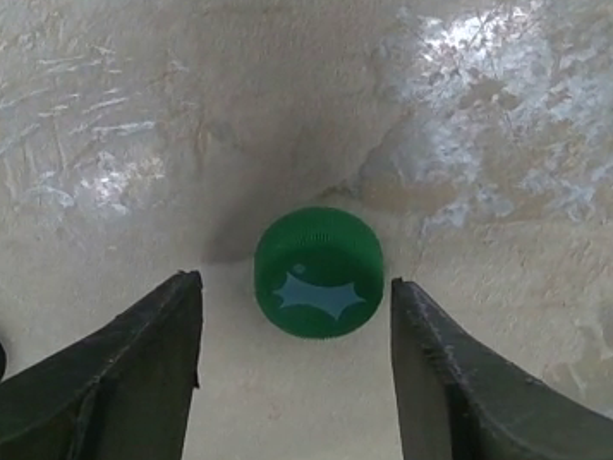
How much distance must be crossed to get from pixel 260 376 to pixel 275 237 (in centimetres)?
4.7

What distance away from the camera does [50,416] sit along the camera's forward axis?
76mm

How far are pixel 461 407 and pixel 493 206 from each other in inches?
3.24

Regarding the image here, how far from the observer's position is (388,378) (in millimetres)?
180

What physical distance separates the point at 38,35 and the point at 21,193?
0.04 metres

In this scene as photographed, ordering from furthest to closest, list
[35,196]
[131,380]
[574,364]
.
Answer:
[574,364] → [35,196] → [131,380]

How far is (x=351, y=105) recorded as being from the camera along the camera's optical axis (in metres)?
0.14

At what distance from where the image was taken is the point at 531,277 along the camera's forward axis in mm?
163

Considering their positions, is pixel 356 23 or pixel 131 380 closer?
pixel 131 380

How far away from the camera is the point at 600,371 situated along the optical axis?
7.05 inches

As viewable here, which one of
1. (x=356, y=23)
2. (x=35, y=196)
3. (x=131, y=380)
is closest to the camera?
(x=131, y=380)

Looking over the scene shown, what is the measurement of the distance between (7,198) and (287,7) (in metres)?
0.08

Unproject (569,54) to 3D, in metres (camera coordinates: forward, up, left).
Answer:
(0.134, 0.037, -0.055)

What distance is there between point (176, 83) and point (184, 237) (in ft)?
0.12

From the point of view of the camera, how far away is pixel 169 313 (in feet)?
0.38

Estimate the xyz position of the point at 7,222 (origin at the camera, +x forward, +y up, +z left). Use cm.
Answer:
(15.5, 0.2, 6.8)

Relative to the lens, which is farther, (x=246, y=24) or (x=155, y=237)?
(x=155, y=237)

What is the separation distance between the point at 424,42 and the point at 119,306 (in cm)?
9.6

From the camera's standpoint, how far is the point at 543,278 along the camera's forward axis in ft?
0.54

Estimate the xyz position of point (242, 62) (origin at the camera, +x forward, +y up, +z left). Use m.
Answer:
(0.136, 0.034, 0.013)

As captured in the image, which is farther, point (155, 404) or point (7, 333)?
point (7, 333)

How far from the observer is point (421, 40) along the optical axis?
0.437ft

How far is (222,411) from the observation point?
7.29 inches
